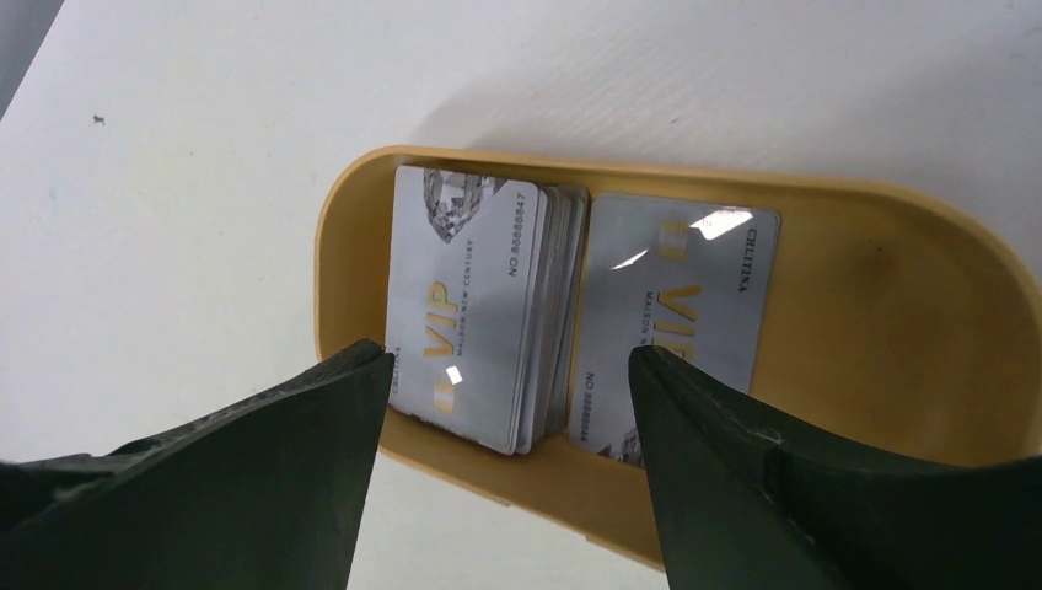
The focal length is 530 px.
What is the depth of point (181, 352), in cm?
30.8
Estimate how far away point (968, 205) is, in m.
0.132
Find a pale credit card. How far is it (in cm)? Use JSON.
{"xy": [678, 252], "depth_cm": 16.0}
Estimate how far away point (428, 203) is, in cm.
17.5
